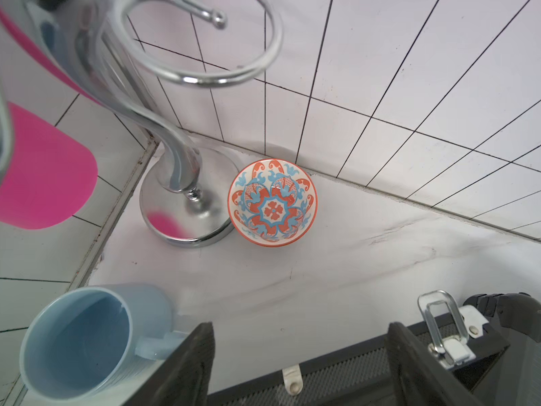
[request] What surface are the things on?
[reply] A white marble-look countertop
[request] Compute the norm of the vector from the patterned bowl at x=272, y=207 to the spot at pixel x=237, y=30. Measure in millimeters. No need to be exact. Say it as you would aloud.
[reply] Two hundred ten millimetres
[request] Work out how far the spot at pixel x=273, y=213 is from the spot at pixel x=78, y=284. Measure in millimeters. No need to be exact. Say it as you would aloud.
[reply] Two hundred eighty-four millimetres
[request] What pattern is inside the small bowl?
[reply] A red and blue floral design
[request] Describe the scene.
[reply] A small patterned bowl sits on a pale marble-look surface beside the round base of a chrome stand. A light blue mug is at the lower left, and a bright pink cup-like object is above it. White tiles with dark grout lines are behind, and dark gripper fingers show at the bottom edge.
